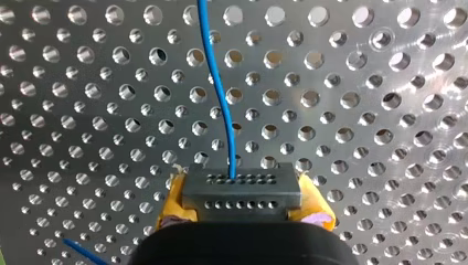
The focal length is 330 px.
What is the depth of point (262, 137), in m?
0.189
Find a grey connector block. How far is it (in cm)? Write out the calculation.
Position in the image: (254, 198)
Endpoints: (182, 192), (299, 192)
Span in pixels = 299 - 182 = 117 px
Actual span: about 4.1 cm
Depth = focal length * actual span / span in pixels = 330 * 4.1 / 117 = 11.6 cm
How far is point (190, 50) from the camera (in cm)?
17.1
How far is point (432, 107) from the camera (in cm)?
17.1
